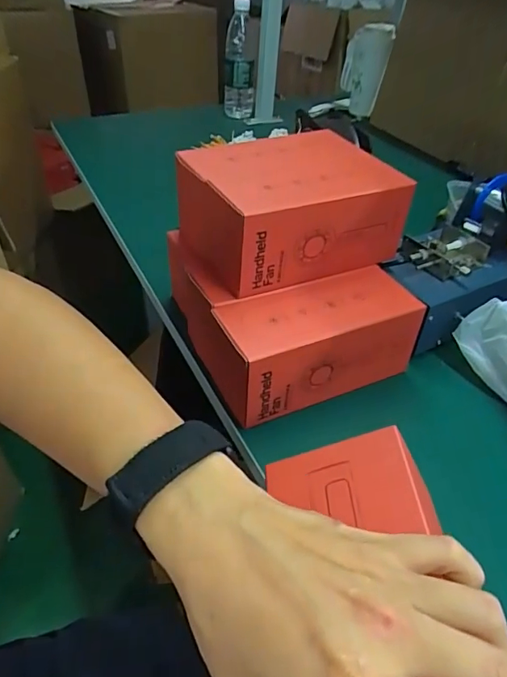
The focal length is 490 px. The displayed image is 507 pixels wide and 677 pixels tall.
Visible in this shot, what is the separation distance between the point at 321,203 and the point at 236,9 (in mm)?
837

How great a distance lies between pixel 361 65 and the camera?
3.492 ft

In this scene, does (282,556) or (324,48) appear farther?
(324,48)

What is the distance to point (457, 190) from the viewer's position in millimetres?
723

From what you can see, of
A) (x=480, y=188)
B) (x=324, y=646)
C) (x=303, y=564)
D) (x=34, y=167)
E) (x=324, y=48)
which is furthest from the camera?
(x=324, y=48)

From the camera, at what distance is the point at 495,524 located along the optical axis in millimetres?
436

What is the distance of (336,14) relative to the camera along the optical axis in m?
1.886

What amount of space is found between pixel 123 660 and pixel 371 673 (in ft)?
1.052

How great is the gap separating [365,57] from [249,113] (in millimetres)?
285

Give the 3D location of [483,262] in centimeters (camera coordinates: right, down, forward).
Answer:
(25.1, -8.3, 52.9)

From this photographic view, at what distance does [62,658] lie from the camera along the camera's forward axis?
1.330 ft

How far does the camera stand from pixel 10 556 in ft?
3.588

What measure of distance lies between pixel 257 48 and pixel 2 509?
1172 millimetres

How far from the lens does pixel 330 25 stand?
1963mm

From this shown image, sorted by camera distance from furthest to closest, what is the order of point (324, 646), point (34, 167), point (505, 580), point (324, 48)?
point (324, 48), point (34, 167), point (505, 580), point (324, 646)

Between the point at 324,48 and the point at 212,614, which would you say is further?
the point at 324,48

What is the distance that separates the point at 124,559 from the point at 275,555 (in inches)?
41.02

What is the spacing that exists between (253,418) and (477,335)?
0.235 m

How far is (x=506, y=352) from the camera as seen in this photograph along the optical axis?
446 mm

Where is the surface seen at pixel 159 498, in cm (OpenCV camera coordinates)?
(-4.1, 7.0, 21.2)

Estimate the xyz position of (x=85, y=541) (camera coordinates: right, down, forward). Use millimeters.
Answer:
(-387, 466, 1119)

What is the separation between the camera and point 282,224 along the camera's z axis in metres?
0.408

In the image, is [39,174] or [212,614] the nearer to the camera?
[212,614]
